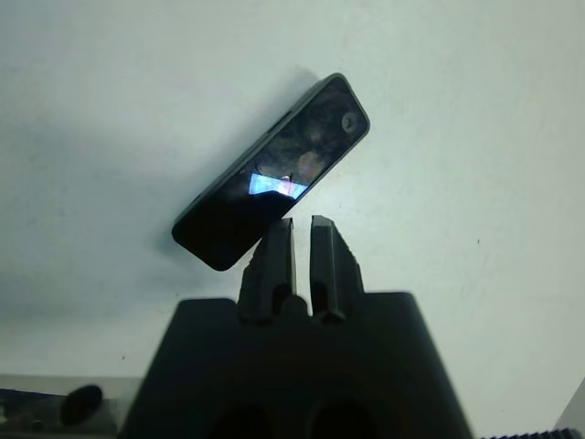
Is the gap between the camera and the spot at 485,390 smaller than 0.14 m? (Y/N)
N
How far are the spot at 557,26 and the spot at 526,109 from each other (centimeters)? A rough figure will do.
My estimate is 5 cm.
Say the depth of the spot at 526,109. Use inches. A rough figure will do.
Around 7 in.
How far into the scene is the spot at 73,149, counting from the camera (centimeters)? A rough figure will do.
9 cm from the camera.
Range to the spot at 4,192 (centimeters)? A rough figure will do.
Looks like 9 cm.
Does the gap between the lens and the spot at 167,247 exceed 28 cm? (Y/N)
N
